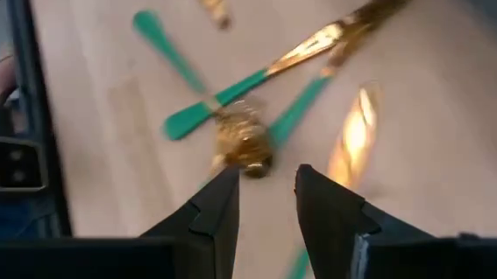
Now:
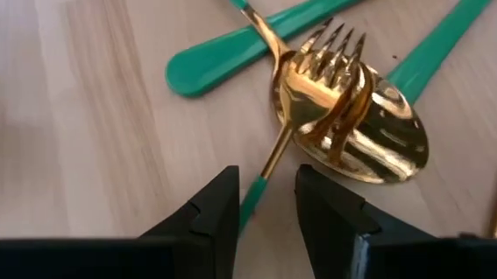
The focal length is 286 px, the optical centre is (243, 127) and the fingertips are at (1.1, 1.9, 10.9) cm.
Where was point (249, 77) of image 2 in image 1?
[205, 127]
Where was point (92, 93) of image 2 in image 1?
[126, 138]
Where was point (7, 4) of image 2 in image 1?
[77, 87]
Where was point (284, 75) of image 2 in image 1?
[223, 126]
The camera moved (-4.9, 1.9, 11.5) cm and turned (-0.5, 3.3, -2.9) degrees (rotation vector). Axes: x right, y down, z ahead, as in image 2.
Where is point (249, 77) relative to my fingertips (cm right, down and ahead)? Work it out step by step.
In image 1: (205, 127)
Lens distortion: small
Without the rotation = (205, 127) rotated by (0.5, -3.3, 2.9) degrees = (188, 122)
Parallax in x = 188 - 249 = -61 px
Pixels from centre = 188 - 243 = -55 px
Depth = (focal length · move right - pixels from centre · move ahead) / parallax = (286 · (-4.9) - (-55) · 11.5) / (-61) = (-1401.4 - (-632.5)) / (-61) = -768.9 / (-61) = 12.6 cm
Right of the camera = (x - centre x) · depth / focal length = (249 - 243) · 12.6 / 286 = 0.3 cm
Down from the camera = (y - centre y) · depth / focal length = (77 - 127) · 12.6 / 286 = -2.2 cm
Offset = (right, down, depth) - fingertips = (0.3, -2.2, 12.6) - (1.1, 1.9, 10.9) = (-0.8, -4.1, 1.7) cm
Between the fingers? no
